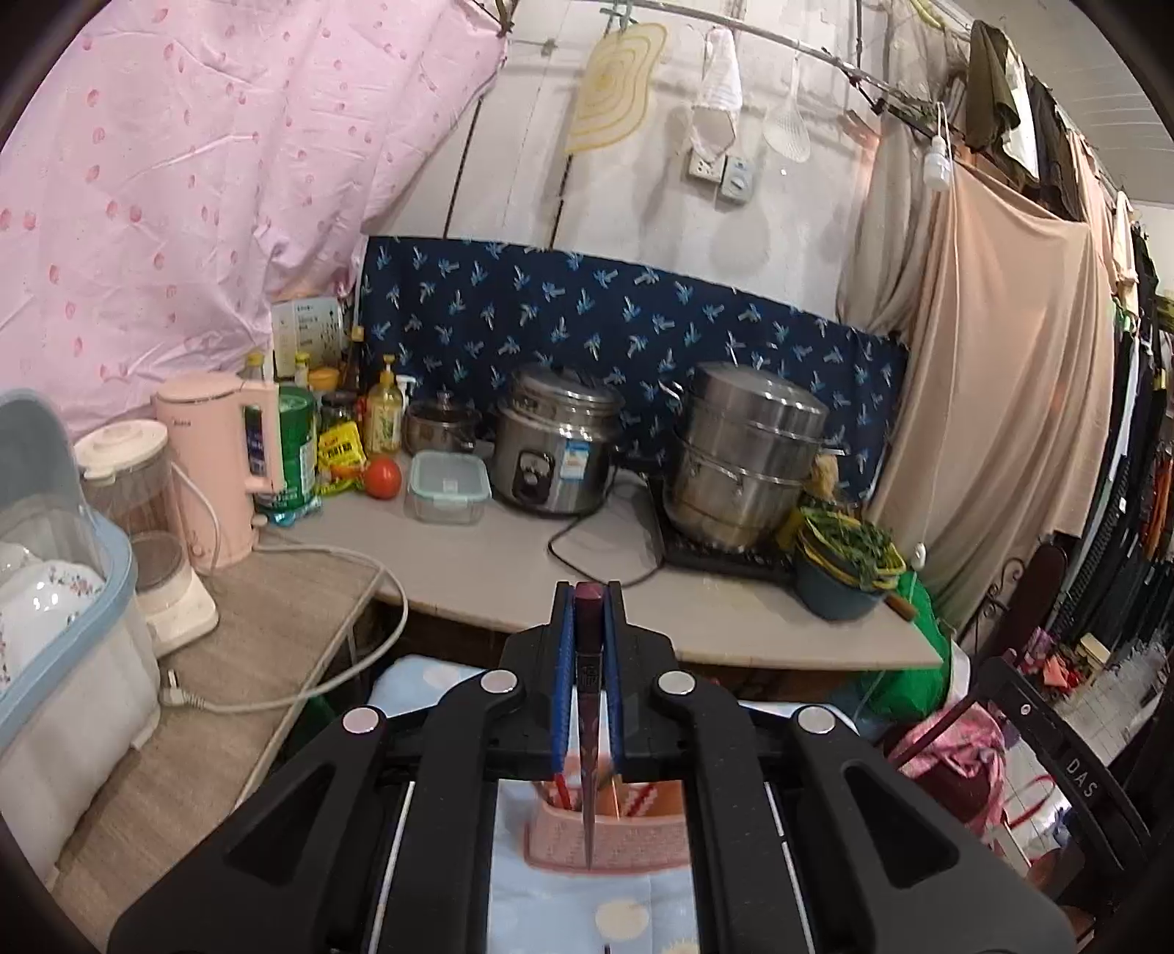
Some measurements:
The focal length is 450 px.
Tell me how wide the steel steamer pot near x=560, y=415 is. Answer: About 23.0 cm
